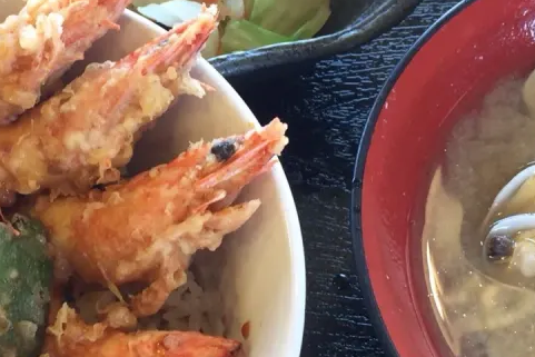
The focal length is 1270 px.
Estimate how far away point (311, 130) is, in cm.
33.8
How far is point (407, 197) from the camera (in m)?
0.301
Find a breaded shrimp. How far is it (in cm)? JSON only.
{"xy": [82, 125], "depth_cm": 25.7}
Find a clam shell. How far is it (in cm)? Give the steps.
Position in the image: (463, 279)
Edges: (429, 186), (489, 330)
Size in pixels = √((489 - 429)² + (330 - 186)²) = 156 px
Physical size ≈ 3.7 cm
Distance from the camera = focal length · physical size / size in pixels = 1270 · 3.7 / 156 = 30.1 cm
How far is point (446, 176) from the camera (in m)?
0.308
